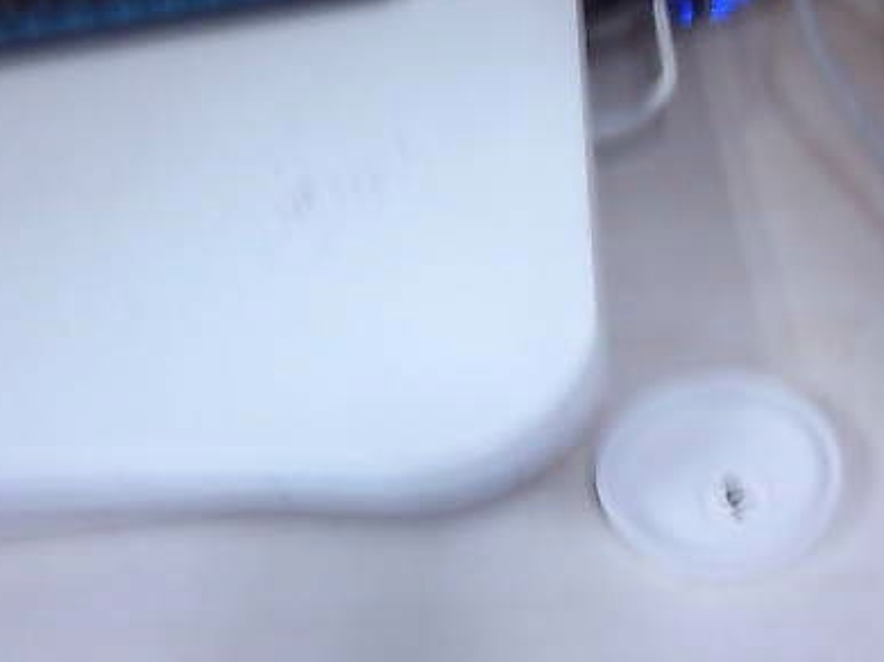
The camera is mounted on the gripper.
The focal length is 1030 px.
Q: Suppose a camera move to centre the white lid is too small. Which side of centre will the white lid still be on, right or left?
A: Right.
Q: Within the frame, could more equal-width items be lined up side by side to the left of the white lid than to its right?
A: Yes.
